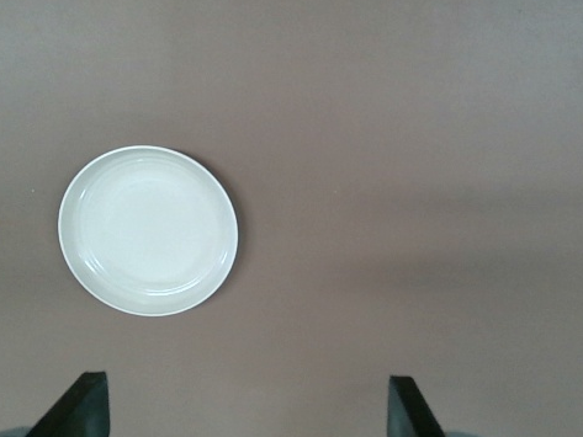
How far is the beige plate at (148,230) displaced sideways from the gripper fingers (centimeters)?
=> left: 14.2 cm
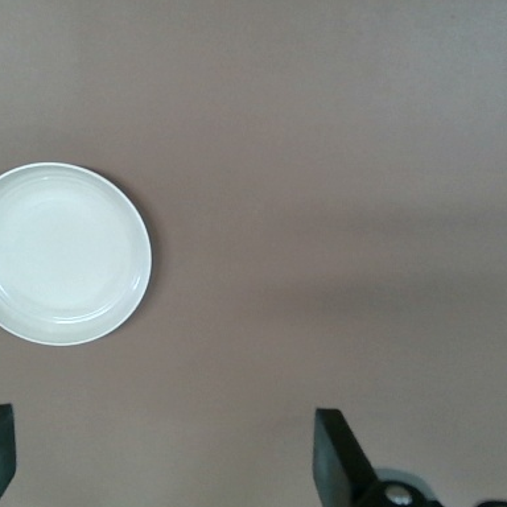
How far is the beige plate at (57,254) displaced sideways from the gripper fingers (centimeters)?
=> left: 14.2 cm
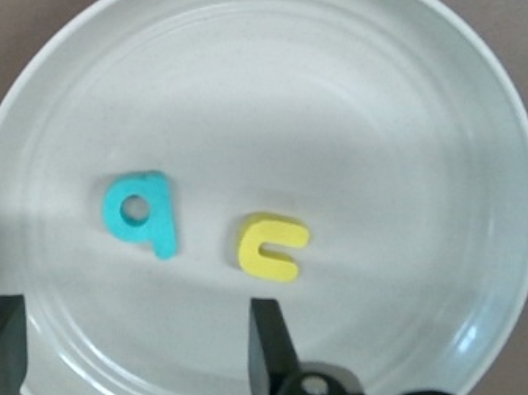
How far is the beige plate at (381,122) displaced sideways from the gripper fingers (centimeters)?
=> right: 8.5 cm
